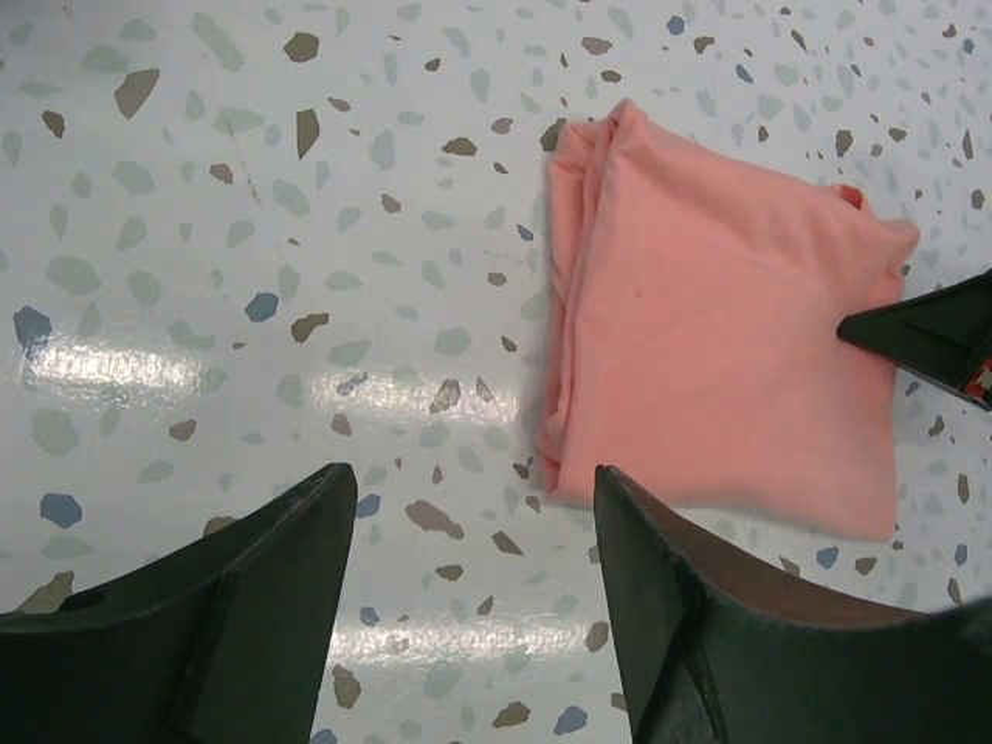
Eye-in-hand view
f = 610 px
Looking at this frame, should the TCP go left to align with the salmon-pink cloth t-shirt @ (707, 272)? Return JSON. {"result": false}
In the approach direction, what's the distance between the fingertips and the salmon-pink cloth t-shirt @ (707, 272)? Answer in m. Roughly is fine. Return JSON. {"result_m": 0.19}
